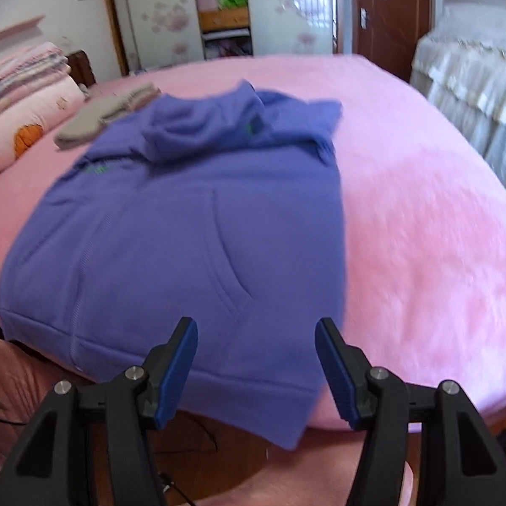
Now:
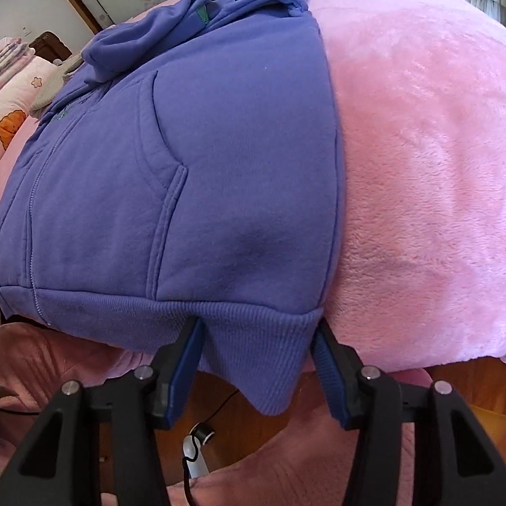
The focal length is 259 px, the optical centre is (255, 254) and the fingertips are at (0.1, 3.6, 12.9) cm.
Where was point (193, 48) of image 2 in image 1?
[244, 172]
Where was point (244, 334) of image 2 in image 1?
[279, 398]
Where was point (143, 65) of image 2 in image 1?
[197, 167]
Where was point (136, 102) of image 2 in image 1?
[200, 217]
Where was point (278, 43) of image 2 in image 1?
[312, 197]
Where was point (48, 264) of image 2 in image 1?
[104, 326]
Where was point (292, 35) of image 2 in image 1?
[322, 188]
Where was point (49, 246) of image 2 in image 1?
[108, 312]
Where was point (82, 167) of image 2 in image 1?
[151, 257]
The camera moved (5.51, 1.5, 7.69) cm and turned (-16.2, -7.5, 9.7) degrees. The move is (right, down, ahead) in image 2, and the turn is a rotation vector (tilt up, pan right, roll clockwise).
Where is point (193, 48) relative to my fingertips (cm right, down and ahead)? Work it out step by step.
In image 1: (244, 172)
Lens distortion: too large to triangulate
Estimated depth ≈ 17.3 cm
Right of the camera ≈ -5.6 cm
Down from the camera ≈ -18.5 cm
Offset = (right, down, depth) − fingertips = (-5.6, -18.5, 17.3) − (0.1, 3.6, 12.9) = (-5.7, -22.1, 4.4) cm
Between the fingers? no
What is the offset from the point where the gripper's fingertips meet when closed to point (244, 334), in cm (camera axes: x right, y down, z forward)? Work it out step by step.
In image 1: (279, 398)
Lens distortion: too large to triangulate
Estimated depth ≈ 10.0 cm
Right of the camera = (x − centre x) × depth ÷ focal length = (244 − 255) × 10.0 ÷ 259 = -0.4 cm
Down from the camera = (y − centre y) × depth ÷ focal length = (334 − 254) × 10.0 ÷ 259 = 3.1 cm
Offset = (right, down, depth) − fingertips = (-0.4, 3.1, 10.0) − (0.1, 3.6, 12.9) = (-0.5, -0.5, -2.9) cm
Between the fingers? maybe
